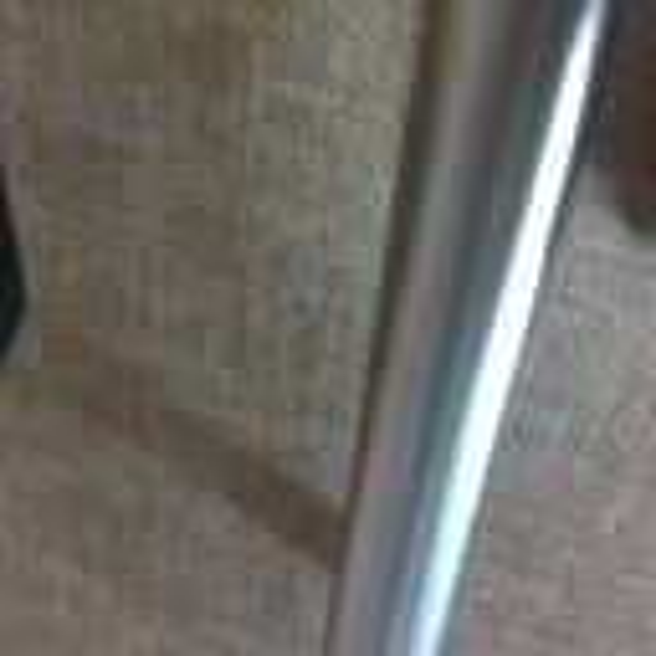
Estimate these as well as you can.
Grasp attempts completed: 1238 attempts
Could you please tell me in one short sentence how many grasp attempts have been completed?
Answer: 1238 grasp attempts have been completed.
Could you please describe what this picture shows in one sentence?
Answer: A shiny, silver-coloured metal bar runs at a slant in front of a brown, woven-looking surface, with a dark shape at the left edge.
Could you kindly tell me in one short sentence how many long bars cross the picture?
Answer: There is one long bar.
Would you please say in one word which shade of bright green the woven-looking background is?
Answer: Brown
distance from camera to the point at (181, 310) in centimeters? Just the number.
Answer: 8.6
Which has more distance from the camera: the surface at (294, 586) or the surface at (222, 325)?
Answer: surface at (294, 586)
